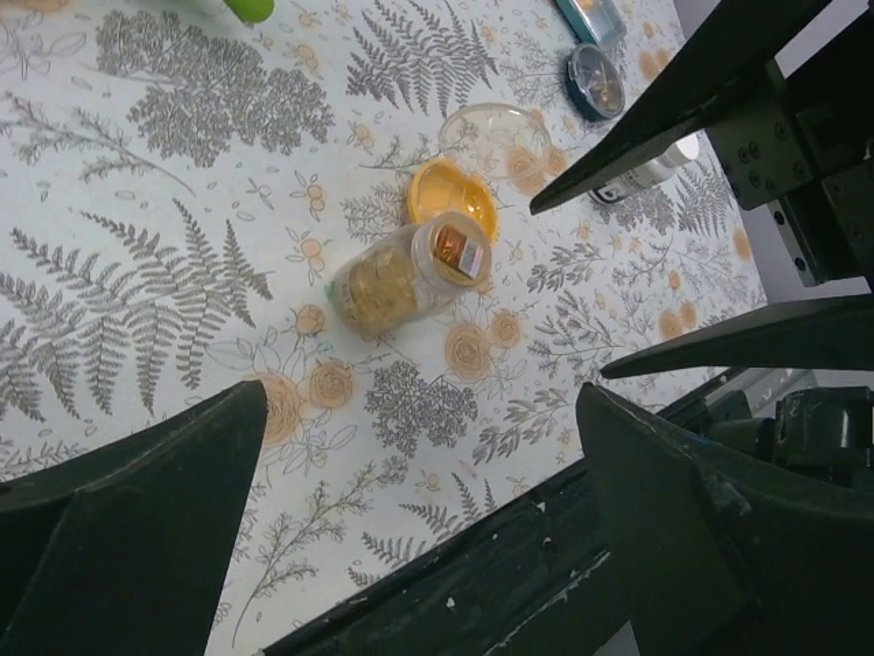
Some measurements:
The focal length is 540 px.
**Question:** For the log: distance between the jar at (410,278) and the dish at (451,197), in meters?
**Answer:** Approximately 0.14 m.

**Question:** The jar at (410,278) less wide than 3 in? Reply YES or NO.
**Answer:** YES.

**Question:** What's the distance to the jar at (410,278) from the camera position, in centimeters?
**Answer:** Approximately 26 cm.

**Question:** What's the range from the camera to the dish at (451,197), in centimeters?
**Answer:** Approximately 38 cm.

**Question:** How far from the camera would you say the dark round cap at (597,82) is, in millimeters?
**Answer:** Approximately 504 mm.

